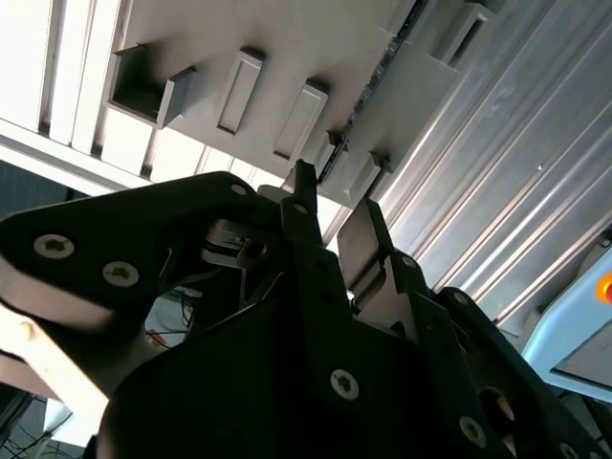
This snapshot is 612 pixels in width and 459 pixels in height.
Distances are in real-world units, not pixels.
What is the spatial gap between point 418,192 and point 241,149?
0.144m

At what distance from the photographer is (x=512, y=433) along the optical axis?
0.296 feet

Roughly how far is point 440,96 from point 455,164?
0.187ft

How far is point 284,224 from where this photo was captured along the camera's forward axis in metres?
0.110

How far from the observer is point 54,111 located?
28.1 centimetres

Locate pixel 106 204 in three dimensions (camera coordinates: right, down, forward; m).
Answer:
(-0.044, -0.005, 0.085)

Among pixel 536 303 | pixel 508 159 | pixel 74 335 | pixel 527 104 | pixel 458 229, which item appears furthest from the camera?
pixel 536 303

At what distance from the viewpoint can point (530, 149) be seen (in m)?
0.284

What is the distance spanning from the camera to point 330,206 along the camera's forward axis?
31.4 centimetres

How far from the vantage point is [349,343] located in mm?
75

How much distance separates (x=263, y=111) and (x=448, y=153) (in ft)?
0.465

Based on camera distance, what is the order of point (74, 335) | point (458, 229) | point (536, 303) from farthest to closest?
point (536, 303), point (458, 229), point (74, 335)

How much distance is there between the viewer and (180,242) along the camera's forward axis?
0.098 m

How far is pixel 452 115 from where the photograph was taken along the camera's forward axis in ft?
0.891

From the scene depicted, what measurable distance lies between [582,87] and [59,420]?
86.13 inches

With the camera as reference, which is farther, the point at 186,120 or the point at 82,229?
the point at 186,120

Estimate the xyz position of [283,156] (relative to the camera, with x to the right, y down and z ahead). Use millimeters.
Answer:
(-15, -51, 275)

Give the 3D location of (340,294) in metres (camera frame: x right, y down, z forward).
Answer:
(0.008, 0.016, 0.087)

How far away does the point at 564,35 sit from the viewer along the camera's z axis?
0.243 meters

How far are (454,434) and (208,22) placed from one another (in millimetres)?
256

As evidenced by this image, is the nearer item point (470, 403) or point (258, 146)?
point (470, 403)

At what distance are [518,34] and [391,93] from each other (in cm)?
8.7

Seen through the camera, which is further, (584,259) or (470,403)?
(584,259)
